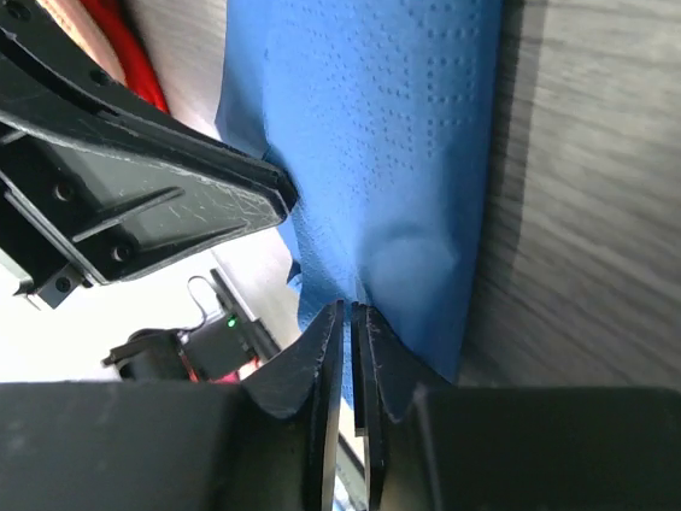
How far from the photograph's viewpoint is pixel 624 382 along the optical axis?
72 mm

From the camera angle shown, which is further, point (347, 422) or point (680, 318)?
point (347, 422)

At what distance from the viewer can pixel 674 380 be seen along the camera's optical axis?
0.208 feet

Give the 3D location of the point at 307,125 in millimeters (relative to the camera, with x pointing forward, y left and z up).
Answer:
(132, 9, 36)

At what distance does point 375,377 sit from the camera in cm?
8.7

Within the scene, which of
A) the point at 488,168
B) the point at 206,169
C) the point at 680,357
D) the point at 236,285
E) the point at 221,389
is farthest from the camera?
the point at 236,285

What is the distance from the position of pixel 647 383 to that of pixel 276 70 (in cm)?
11.5

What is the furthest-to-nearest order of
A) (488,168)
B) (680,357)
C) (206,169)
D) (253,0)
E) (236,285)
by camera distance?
(236,285) → (206,169) → (253,0) → (488,168) → (680,357)

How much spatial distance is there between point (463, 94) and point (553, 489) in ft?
0.196

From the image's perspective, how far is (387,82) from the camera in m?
0.088

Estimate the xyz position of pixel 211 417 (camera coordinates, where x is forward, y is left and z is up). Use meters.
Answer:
(0.036, 0.010, -0.012)

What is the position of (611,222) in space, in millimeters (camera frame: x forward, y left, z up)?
(61, -36, 4)

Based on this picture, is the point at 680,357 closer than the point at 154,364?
Yes

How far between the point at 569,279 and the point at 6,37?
0.186 meters

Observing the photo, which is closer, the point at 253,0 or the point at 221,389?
the point at 221,389

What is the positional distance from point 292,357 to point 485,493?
2.79 inches

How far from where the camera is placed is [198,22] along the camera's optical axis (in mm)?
182

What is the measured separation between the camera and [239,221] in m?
0.167

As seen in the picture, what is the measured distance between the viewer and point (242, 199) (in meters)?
0.159

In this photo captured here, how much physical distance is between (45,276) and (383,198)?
0.457 ft

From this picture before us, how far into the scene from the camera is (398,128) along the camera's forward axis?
9.2 centimetres

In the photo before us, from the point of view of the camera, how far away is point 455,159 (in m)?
0.082

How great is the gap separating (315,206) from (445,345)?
0.065 metres
